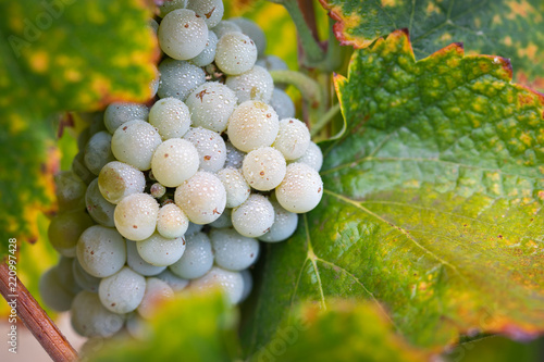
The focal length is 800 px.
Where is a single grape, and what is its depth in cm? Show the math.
Pixel: (101, 251)
Endpoints: (90, 227), (112, 274)
Size in pixels = sqrt((112 - 90)^2 + (274 - 227)^2) = 52 px
Physical size ≈ 1.4 cm
Depth = focal length * physical size / size in pixels = 800 * 1.4 / 52 = 21.5 cm
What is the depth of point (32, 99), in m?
0.170
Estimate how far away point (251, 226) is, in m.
0.217
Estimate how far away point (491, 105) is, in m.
0.232
